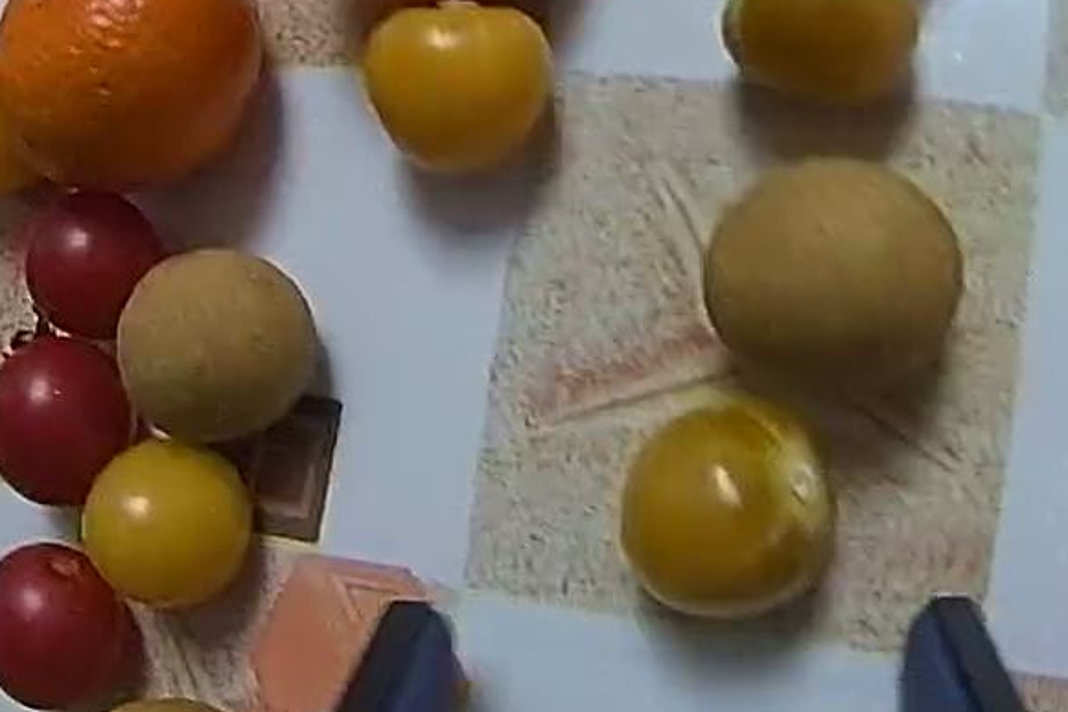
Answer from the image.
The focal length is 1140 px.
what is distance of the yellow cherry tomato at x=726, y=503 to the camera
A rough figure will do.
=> 11cm
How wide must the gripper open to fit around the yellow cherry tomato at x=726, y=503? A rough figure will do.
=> 2cm
